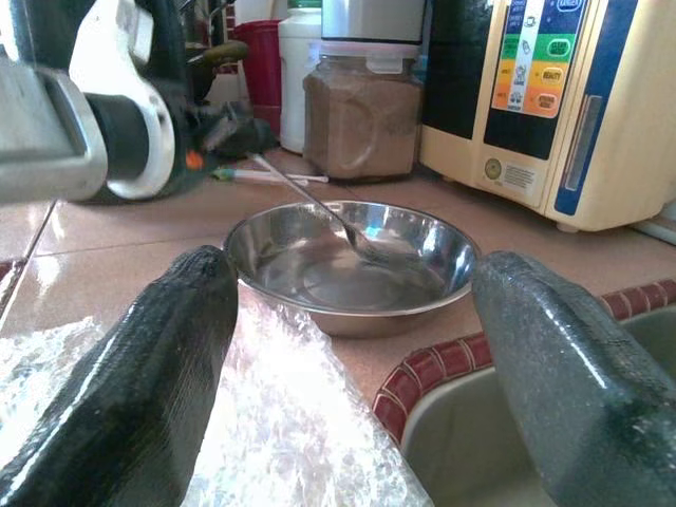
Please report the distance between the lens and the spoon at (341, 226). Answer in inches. 12.8 in
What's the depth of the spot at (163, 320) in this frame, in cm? 6.7 cm
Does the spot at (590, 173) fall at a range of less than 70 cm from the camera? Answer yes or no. yes
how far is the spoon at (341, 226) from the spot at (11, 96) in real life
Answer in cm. 21.2 cm
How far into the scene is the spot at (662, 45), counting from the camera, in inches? 10.7 in
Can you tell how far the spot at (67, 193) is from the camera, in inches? 7.7 in
